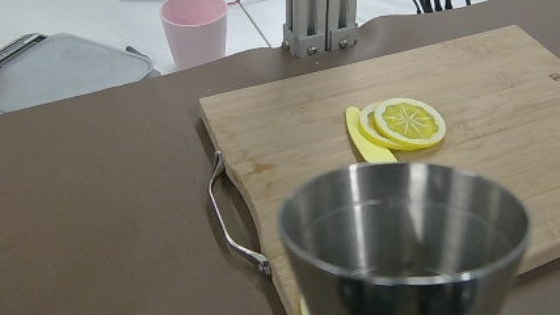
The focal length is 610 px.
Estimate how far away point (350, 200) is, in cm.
19.6
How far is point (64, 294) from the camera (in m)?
0.373
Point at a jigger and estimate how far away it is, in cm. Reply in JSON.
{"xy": [405, 252], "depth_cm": 19.4}
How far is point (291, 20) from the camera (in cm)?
56.2
